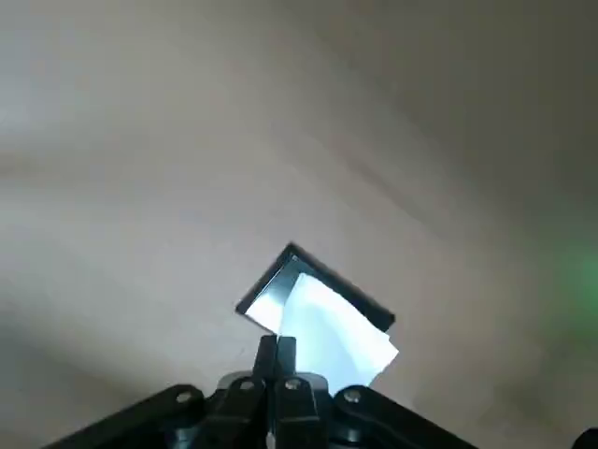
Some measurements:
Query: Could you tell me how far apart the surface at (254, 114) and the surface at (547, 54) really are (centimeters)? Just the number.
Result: 37.6
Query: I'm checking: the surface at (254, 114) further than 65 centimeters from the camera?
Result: No.
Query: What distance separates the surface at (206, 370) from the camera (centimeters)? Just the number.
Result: 57.2
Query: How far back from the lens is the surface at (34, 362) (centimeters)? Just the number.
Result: 54.3
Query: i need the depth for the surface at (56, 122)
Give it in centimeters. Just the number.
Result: 43.6
